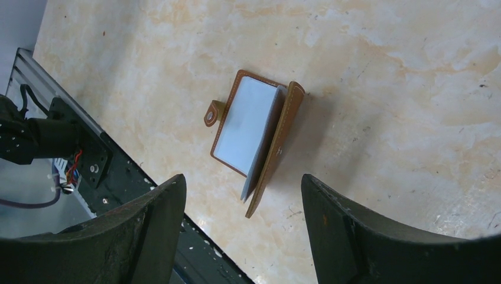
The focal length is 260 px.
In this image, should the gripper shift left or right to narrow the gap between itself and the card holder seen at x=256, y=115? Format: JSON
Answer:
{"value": "right"}
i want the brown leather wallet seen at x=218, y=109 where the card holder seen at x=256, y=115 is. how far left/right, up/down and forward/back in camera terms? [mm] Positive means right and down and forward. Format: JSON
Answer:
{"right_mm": 40, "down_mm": 6, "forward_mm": -7}
